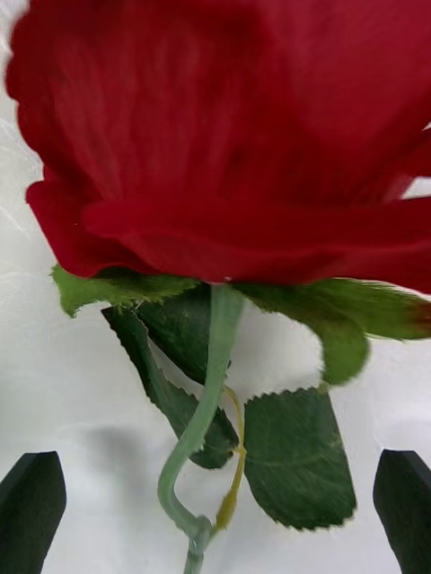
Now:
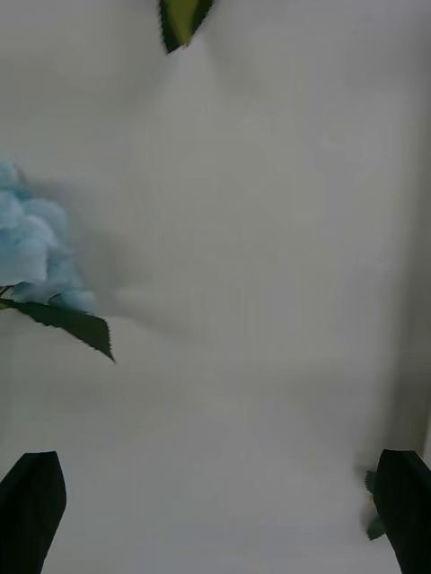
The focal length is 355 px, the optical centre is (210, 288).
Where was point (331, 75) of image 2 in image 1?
out of view
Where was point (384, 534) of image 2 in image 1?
out of view
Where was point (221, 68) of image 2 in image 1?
out of view
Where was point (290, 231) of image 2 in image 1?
out of view
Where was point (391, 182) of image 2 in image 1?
out of view
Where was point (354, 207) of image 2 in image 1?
out of view
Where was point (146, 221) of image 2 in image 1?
out of view
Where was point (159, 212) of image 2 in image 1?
out of view
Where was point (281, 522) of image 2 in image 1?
out of view
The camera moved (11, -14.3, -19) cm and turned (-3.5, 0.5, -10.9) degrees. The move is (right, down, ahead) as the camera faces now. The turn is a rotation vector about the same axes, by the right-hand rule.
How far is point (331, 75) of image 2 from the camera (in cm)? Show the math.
Same point in image 1: out of view, so can't triangulate
Depth ≈ 19.2 cm
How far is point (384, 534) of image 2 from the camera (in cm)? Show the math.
Same point in image 1: out of view, so can't triangulate
Depth ≈ 31.1 cm
